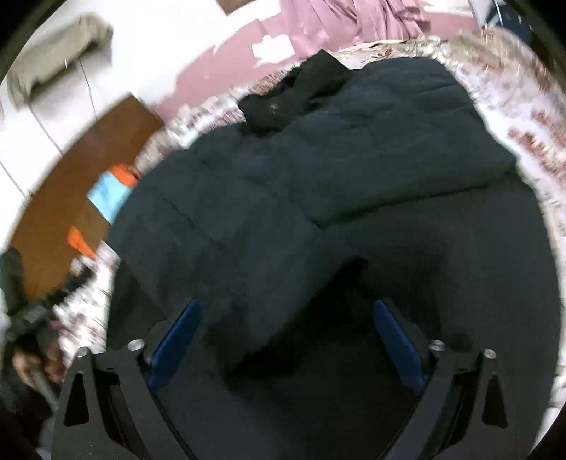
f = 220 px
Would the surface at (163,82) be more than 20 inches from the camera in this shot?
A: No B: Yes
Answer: B
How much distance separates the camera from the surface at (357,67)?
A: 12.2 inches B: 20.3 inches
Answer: B
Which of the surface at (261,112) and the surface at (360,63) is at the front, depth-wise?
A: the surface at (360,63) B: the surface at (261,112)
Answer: B
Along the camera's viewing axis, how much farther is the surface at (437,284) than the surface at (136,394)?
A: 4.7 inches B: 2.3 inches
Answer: B
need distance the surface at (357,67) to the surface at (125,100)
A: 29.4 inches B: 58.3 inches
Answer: B
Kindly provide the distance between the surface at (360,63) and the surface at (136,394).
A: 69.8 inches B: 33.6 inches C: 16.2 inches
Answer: B
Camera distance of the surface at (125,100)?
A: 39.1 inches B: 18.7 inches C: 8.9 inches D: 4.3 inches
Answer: A
